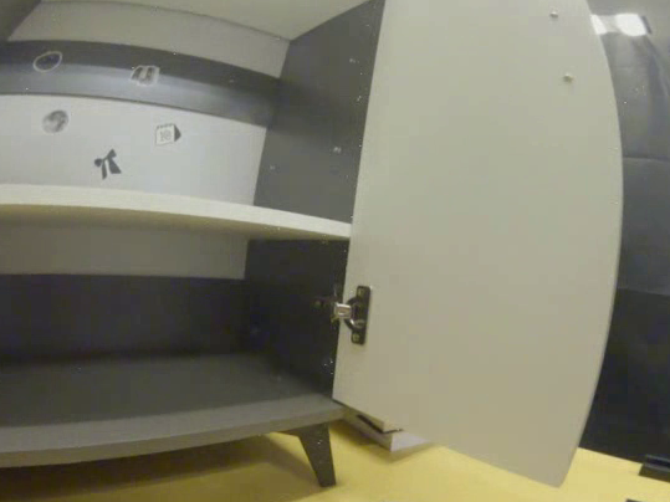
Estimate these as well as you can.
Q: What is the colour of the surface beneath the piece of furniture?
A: The surface is yellow.
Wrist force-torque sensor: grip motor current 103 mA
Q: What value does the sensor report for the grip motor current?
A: 103 mA
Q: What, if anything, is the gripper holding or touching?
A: No gripper is visible in the photo, and nothing is seen being held.
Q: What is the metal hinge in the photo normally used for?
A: Allowing a door to swing
Q: From the camera's point of view, is the cabinet at pixel (100, 251) or the point at (123, 390) farther away?
A: the cabinet at pixel (100, 251)
